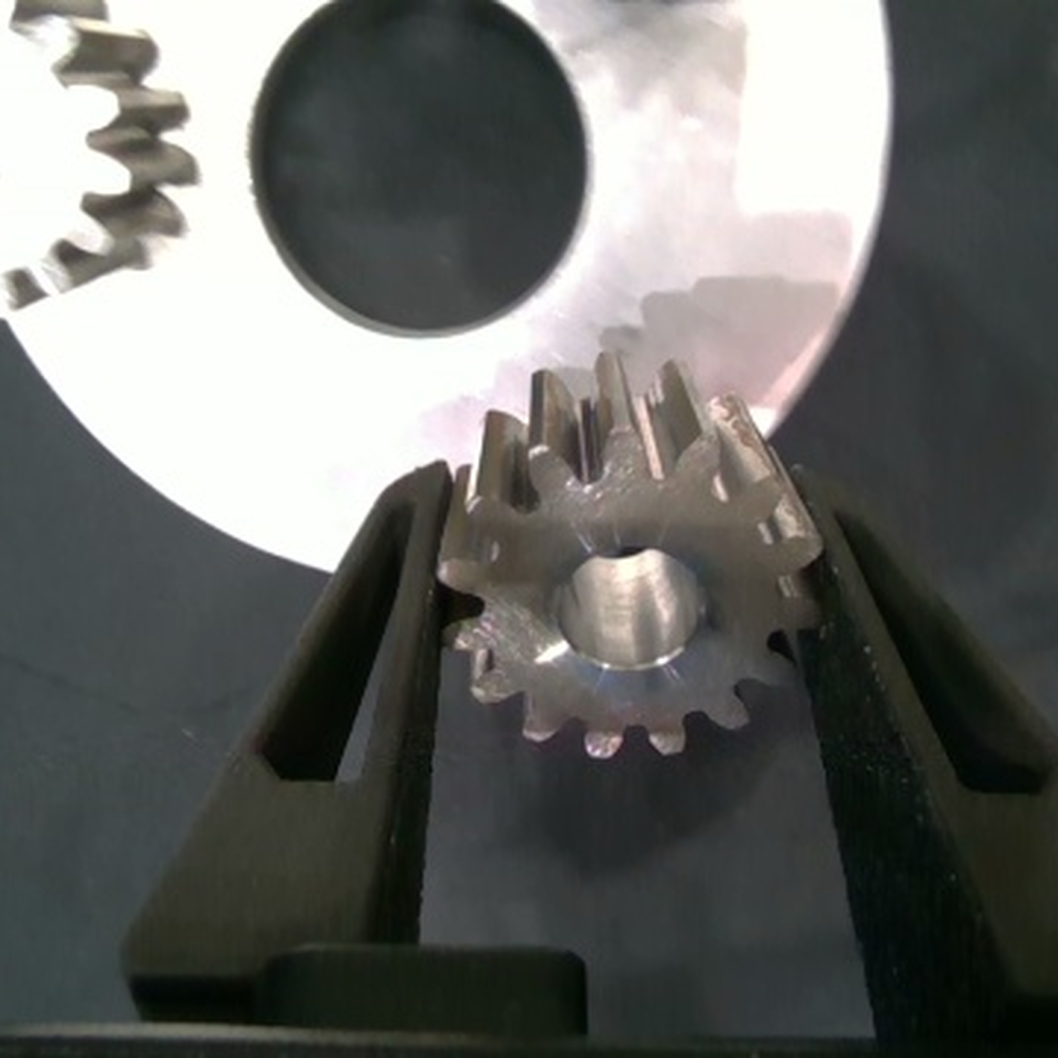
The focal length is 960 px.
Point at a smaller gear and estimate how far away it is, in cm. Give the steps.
Position in the image: (630, 589)
Endpoints: (443, 544), (800, 572)
Size in the image = sqrt((800 - 443)^2 + (572 - 544)^2) = 358 px
Real size ≈ 3.8 cm
Distance from the camera = focal length * real size / size in the image = 960 * 3.8 / 358 = 10.2 cm
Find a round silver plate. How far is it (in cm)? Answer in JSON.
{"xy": [774, 239], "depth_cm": 14.8}
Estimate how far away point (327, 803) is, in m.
0.074
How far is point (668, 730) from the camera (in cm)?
11.3
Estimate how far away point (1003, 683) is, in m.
0.086
